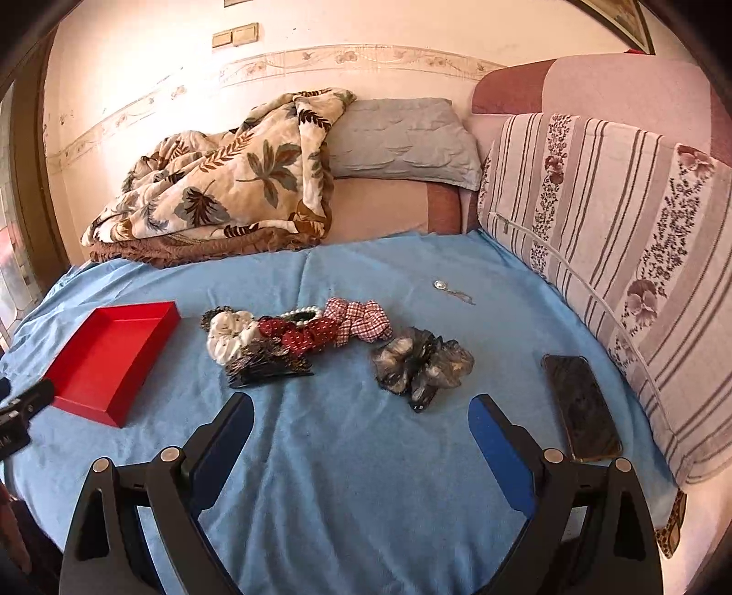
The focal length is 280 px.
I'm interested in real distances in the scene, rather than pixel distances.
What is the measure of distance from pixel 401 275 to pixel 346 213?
24.7cm

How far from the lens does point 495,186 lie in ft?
1.751

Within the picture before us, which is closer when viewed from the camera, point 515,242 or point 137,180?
point 515,242

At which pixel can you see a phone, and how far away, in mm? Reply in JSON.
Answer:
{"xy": [582, 407], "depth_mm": 233}

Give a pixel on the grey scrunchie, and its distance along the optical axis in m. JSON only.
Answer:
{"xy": [423, 366], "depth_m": 0.258}

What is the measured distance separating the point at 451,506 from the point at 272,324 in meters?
0.268

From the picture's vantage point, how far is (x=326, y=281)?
487mm

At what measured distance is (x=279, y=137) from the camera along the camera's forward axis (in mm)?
514

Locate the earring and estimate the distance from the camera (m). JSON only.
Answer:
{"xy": [451, 290], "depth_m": 0.449}

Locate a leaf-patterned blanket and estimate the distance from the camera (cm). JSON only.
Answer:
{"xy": [229, 183], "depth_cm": 51.6}

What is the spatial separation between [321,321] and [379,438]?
0.157 m

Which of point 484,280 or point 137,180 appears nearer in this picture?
point 484,280

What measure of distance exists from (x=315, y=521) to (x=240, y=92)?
3.446ft

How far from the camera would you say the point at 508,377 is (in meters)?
0.297

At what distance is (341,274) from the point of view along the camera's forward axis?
0.505 m

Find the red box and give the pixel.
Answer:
[109,362]

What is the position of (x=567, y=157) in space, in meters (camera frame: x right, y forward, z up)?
(0.336, 0.310, 0.259)

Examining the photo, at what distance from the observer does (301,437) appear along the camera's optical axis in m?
0.249

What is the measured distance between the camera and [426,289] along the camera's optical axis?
0.456 m

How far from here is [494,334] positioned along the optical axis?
360mm

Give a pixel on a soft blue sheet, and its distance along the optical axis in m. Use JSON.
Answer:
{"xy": [347, 480], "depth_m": 0.212}

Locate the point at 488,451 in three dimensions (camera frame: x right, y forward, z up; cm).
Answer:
(4.6, 8.5, -4.8)

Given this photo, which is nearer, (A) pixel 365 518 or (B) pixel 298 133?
(A) pixel 365 518
